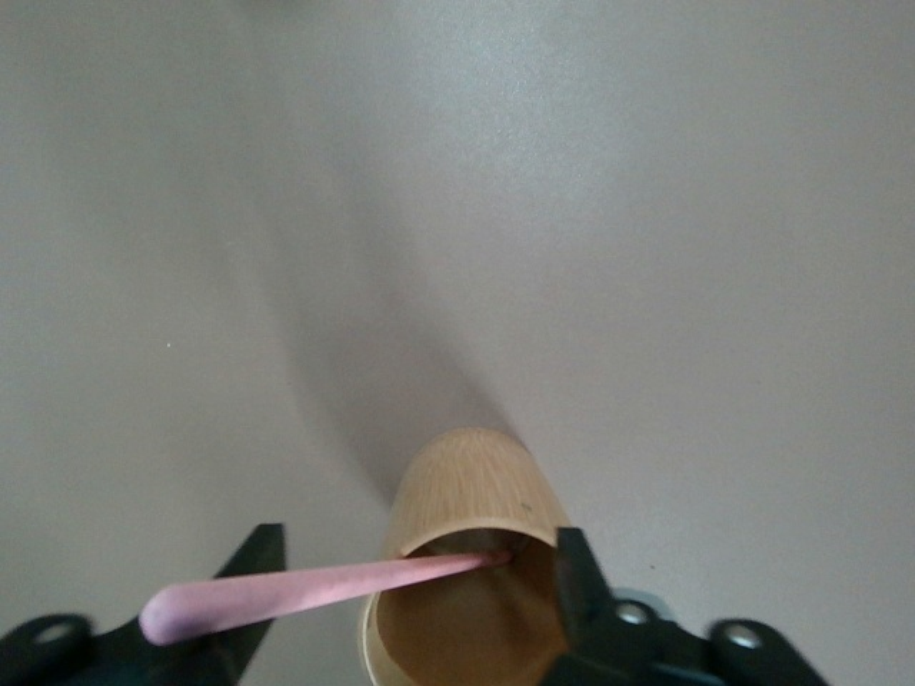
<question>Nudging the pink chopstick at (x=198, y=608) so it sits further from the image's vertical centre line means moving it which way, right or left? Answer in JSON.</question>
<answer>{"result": "left"}</answer>
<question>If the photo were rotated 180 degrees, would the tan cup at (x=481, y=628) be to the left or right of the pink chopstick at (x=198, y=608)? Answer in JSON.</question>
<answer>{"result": "left"}</answer>
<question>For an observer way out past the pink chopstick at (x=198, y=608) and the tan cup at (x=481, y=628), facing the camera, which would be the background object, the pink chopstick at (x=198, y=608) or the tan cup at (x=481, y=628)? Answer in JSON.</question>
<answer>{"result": "the pink chopstick"}</answer>
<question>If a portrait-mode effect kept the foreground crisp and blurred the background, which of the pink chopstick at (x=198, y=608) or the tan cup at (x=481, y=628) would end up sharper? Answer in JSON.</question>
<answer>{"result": "the pink chopstick"}</answer>
